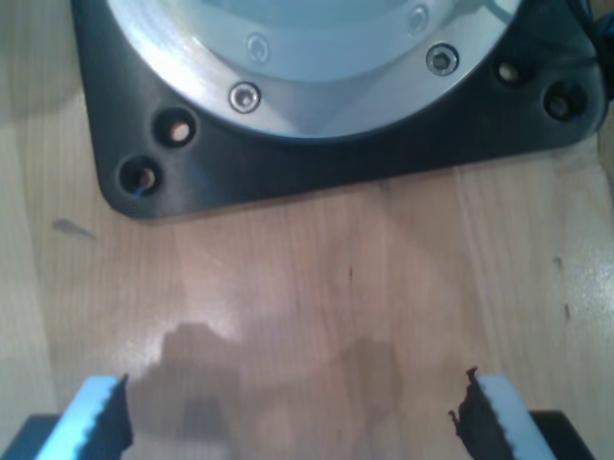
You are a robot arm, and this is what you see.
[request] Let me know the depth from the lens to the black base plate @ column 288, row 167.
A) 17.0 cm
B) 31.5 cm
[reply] A
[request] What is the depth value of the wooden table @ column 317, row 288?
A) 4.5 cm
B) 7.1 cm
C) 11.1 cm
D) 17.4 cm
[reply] D
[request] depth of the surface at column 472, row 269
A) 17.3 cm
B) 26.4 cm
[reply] A
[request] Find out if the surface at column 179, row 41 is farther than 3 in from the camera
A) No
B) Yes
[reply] B
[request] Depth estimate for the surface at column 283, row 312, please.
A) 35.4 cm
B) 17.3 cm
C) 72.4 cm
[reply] B
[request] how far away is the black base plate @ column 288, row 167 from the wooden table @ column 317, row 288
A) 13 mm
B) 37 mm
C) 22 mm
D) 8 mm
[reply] B
